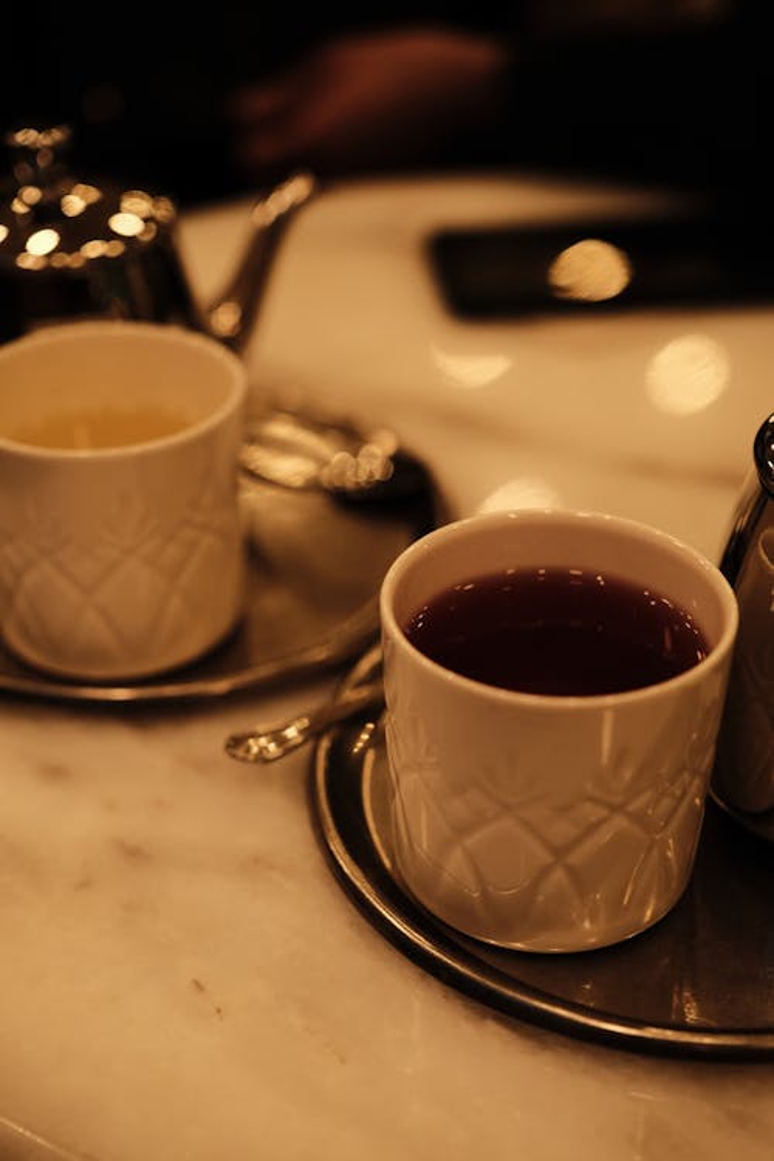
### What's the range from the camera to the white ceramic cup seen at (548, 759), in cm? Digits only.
43.4

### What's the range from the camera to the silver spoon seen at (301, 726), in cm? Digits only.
51.6

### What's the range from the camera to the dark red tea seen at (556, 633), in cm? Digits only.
47.7

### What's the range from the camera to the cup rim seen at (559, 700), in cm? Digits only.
42.8

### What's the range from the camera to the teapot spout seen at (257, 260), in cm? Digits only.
64.9

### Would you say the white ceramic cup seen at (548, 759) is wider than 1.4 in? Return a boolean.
true

